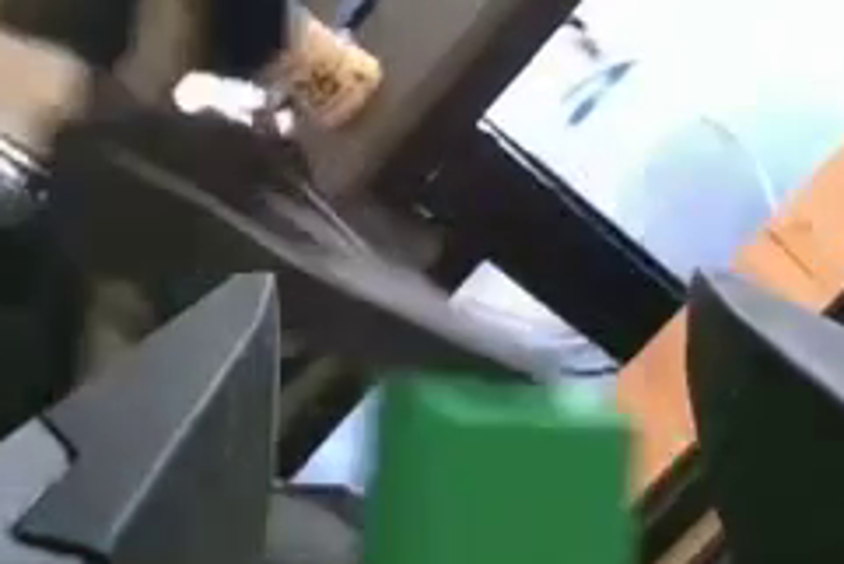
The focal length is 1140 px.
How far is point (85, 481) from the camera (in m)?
0.07
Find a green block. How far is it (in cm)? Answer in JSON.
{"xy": [499, 534], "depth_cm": 14.8}
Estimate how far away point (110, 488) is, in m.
0.07
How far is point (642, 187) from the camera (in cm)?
231.6
